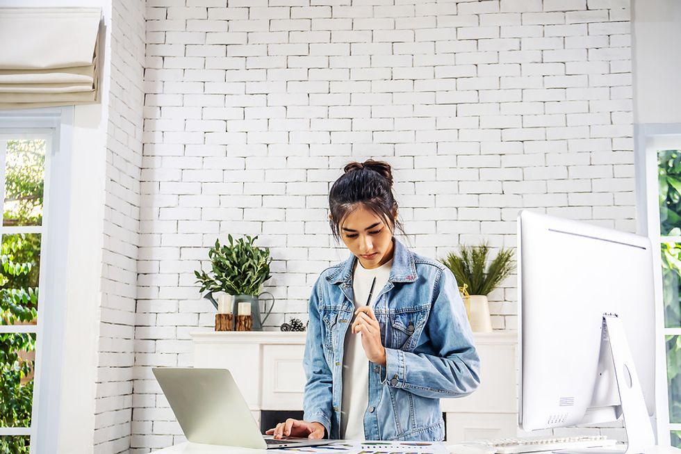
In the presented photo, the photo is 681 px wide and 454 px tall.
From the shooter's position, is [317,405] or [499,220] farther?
[499,220]

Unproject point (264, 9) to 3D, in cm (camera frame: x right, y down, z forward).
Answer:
(-43, -123, 401)

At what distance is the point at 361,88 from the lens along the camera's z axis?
3.92 m

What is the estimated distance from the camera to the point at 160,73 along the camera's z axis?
4004 mm

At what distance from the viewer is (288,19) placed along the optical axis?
13.1 ft

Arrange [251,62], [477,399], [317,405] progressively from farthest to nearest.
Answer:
[251,62] > [477,399] > [317,405]

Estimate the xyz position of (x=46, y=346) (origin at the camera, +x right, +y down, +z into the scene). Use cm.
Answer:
(-142, 58, 342)

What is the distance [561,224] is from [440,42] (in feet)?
8.73

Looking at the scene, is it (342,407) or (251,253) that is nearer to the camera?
(342,407)

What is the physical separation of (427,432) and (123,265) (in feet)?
7.28

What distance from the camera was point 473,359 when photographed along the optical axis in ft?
6.24

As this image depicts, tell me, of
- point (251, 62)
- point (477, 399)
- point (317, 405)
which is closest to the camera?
point (317, 405)

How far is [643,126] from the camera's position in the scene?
3.80 meters

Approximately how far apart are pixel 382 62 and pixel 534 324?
9.12 feet

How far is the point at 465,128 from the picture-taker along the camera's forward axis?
3.85 meters

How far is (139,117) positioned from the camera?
12.8ft

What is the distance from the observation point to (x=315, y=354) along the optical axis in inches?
82.5

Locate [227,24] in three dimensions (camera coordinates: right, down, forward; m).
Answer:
(-0.64, -1.15, 4.02)

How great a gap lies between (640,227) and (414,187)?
1.20m

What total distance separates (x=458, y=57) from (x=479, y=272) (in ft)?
3.96

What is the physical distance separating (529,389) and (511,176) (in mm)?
2541

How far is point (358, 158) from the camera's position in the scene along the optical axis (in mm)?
3885

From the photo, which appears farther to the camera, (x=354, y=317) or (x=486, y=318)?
(x=486, y=318)
